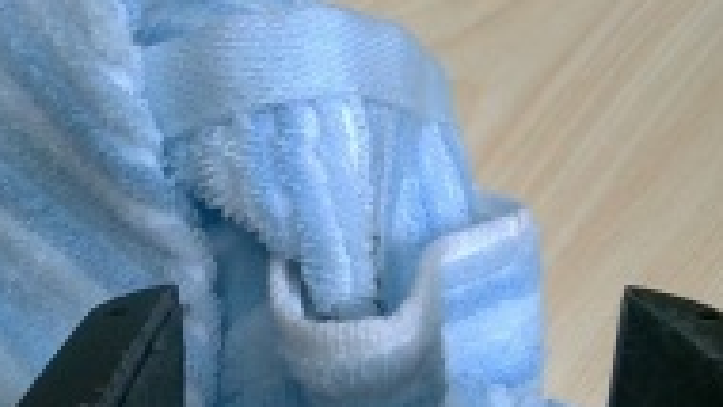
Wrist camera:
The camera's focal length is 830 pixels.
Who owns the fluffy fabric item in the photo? I can't tell who owns it from the photo.
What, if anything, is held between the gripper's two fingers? The gripper's fingers are wide open and don't appear to be gripping anything.
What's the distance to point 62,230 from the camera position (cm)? around 12.9 centimetres
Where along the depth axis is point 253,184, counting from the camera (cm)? around 12.0 centimetres
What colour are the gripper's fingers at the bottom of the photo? Black or very dark
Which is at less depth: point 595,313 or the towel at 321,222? the towel at 321,222
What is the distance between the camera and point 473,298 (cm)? around 15.6 centimetres
